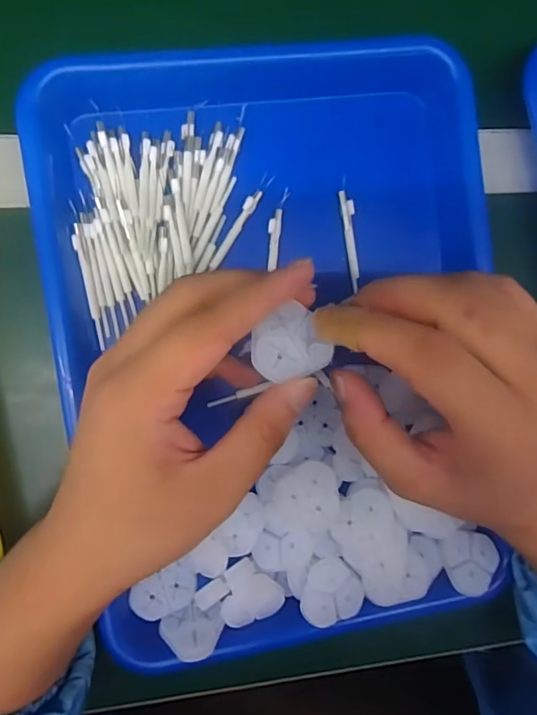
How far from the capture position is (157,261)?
28.4cm

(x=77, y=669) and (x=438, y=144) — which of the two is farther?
(x=438, y=144)

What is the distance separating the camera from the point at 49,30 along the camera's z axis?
40.91 inches

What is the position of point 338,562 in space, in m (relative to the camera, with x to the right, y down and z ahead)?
(0.040, 0.118, 0.288)

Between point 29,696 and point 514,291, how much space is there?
0.941 ft

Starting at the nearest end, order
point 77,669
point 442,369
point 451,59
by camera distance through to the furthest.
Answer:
1. point 442,369
2. point 77,669
3. point 451,59

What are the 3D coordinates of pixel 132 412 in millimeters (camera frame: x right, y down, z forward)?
(-50, 20, 186)

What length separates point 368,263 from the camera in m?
0.305

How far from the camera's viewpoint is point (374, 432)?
0.224m

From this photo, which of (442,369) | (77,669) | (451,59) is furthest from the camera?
(451,59)

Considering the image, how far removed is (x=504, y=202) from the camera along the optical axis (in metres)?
0.341

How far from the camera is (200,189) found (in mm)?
287

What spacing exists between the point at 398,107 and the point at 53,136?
0.638ft

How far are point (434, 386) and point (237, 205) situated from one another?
162mm

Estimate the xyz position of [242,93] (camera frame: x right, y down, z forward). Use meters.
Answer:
(-0.015, -0.152, 0.289)

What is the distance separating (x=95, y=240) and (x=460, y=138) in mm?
216

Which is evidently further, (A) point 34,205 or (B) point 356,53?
(B) point 356,53

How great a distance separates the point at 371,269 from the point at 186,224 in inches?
4.47

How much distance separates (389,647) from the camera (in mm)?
333

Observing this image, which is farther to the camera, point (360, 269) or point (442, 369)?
point (360, 269)

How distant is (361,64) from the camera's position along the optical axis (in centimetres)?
28.6

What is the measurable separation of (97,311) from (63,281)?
2.6 centimetres

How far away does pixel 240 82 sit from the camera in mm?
289
